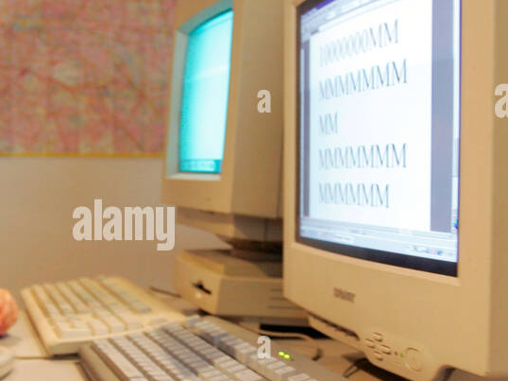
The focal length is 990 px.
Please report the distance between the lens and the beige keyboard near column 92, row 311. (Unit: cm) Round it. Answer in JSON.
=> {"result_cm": 111}
